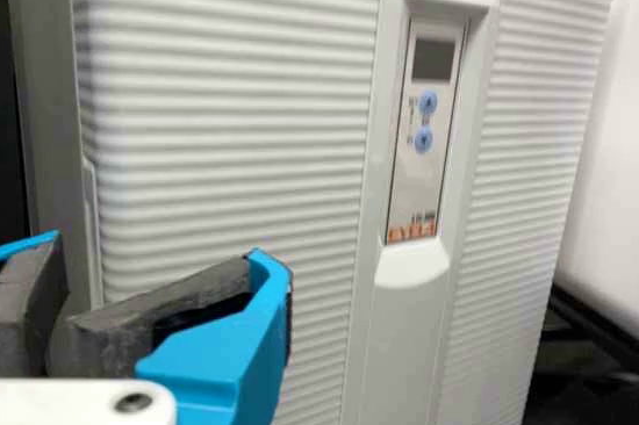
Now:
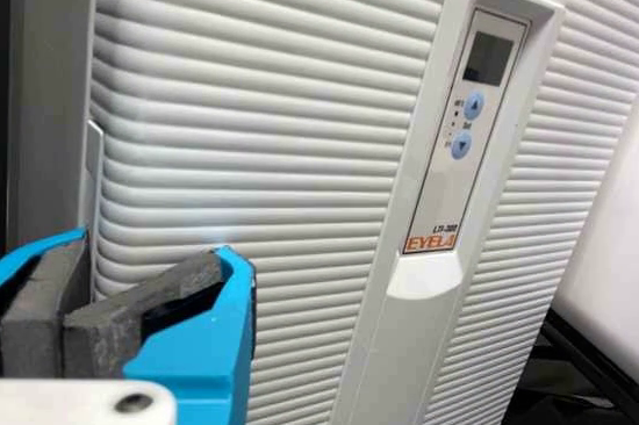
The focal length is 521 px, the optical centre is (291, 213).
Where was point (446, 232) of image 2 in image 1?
[425, 221]
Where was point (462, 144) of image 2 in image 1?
[424, 139]
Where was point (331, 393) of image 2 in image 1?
[338, 383]
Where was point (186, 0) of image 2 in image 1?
[148, 45]
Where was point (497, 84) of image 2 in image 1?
[447, 80]
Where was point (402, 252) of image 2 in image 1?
[384, 243]
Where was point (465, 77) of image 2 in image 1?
[413, 78]
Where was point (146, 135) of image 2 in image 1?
[130, 161]
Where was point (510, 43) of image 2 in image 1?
[452, 43]
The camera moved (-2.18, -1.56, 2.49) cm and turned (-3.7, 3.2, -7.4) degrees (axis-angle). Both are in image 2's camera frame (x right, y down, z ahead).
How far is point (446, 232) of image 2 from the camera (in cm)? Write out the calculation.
Same point in image 1: (425, 221)
Lens distortion: small
With the camera's turn undone = (425, 221) rotated by (3.7, -3.2, 7.4) degrees = (395, 203)
Shift in x = 395 − 446 = -51 px
Pixels from centre = 395 − 291 = 104 px
Depth = (focal length × move right − pixels from centre × move ahead) ÷ shift = (521 × (-2.18) − 104 × 2.49) ÷ (-51) = (-1135.78 − 258.96) ÷ (-51) = -1394.74 ÷ (-51) = 27.3 cm
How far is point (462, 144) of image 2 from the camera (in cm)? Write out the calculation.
Same point in image 1: (424, 139)
Lens distortion: small
With the camera's turn undone = (424, 139) rotated by (3.7, -3.2, 7.4) degrees = (405, 122)
Shift in x = 405 − 462 = -57 px
Pixels from centre = 405 − 291 = 114 px
Depth = (focal length × move right − pixels from centre × move ahead) ÷ shift = (521 × (-2.18) − 114 × 2.49) ÷ (-57) = (-1135.78 − 283.86) ÷ (-57) = -1419.64 ÷ (-57) = 24.9 cm
